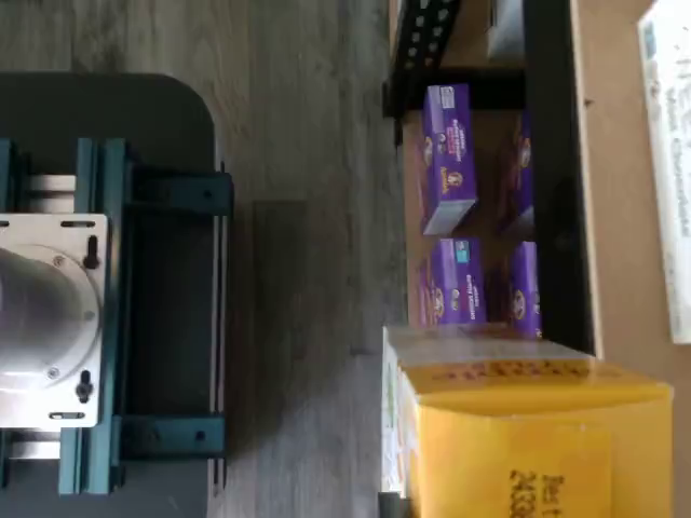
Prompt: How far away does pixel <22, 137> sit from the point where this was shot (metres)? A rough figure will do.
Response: Its depth is about 0.67 m.

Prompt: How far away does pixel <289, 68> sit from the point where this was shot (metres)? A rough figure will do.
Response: Its depth is about 1.06 m.

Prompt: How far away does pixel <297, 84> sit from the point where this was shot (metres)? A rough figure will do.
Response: Its depth is about 1.06 m.

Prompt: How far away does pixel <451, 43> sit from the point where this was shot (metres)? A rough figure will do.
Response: Its depth is about 0.98 m.

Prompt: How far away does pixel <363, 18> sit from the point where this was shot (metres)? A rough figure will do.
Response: Its depth is about 1.08 m.

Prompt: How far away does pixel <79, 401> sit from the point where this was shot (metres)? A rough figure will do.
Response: Its depth is about 0.57 m.

